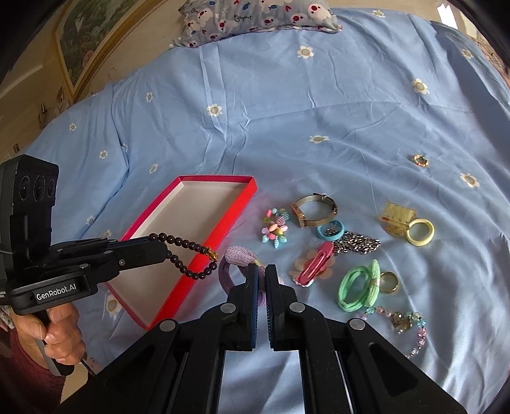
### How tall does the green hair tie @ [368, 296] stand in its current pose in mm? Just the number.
16

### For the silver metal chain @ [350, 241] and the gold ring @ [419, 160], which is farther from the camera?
gold ring

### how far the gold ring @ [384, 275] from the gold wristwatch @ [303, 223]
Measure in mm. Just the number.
121

